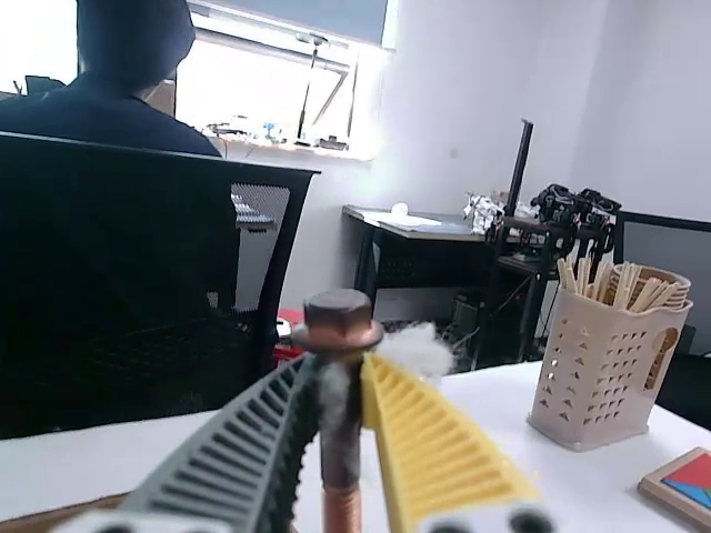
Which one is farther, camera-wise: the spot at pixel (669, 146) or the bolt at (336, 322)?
the spot at pixel (669, 146)
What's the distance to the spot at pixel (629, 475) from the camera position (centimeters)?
47.7 cm
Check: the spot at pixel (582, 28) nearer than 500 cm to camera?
yes
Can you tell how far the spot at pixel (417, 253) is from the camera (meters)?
2.176 m
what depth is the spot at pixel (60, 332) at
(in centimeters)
70.4 cm
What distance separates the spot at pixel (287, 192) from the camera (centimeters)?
76.4 cm
